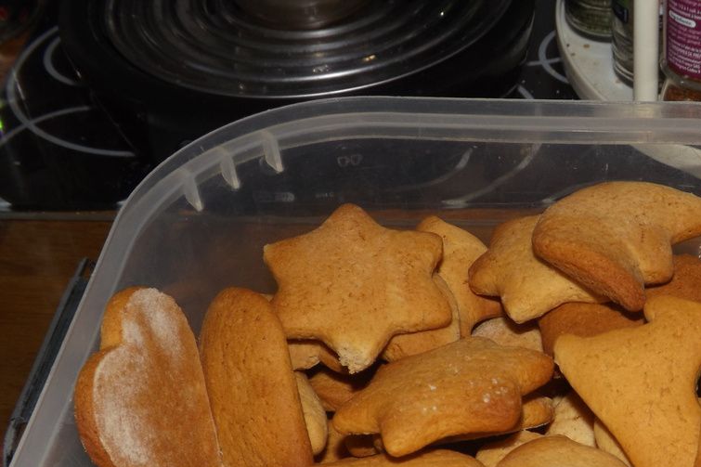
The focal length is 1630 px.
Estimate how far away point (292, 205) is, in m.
0.53
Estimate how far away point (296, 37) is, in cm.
58.9
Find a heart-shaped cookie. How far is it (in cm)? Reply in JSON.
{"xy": [147, 396], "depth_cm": 46.1}
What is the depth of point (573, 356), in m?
0.47
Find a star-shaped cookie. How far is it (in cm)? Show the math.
Location: (445, 395)
Endpoints: (333, 423), (551, 366)
Apparent size = sqrt((551 - 333)^2 + (423 - 366)^2) = 225 px
Real size: about 6.2 cm
Depth = focal length * real size / apparent size = 1630 * 6.2 / 225 = 44.9 cm
